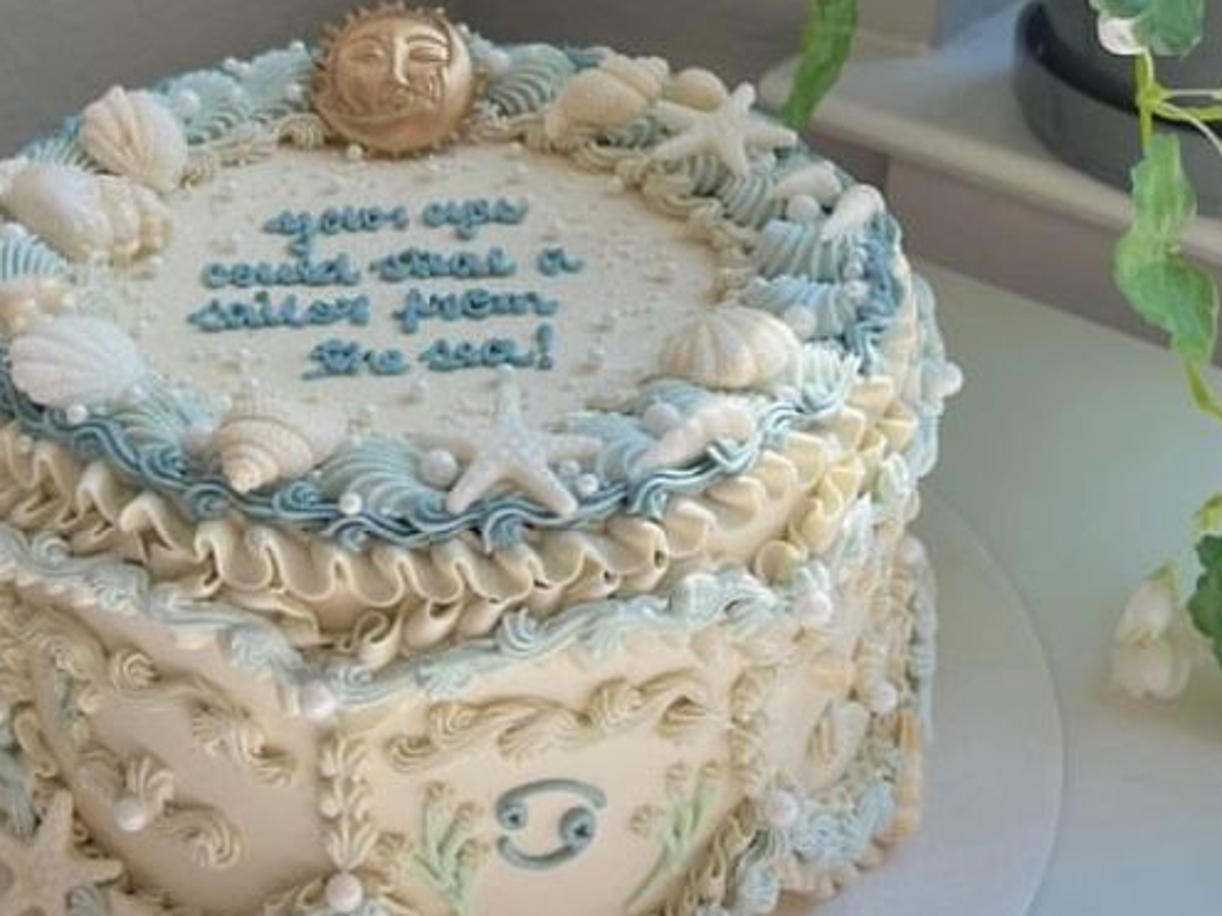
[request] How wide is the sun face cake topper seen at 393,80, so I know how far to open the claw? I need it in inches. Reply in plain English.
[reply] Edge to edge, the sun face cake topper seen at 393,80 spans 1.4 in.
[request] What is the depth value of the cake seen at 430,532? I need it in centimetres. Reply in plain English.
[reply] Along the camera's viewing axis, the cake seen at 430,532 is 61.8 cm out.
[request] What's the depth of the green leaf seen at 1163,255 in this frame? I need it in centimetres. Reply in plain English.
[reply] The estimated depth of the green leaf seen at 1163,255 from the camera is 67.8 cm.
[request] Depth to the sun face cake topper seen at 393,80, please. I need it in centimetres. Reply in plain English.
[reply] Along the camera's viewing axis, the sun face cake topper seen at 393,80 is 73.9 cm out.
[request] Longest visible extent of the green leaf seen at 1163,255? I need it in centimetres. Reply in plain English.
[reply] Along its longest axis, the green leaf seen at 1163,255 measures 4.4 cm.
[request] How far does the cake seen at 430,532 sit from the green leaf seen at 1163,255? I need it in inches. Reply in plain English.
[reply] From the green leaf seen at 1163,255 to the cake seen at 430,532 it is 6.5 in.
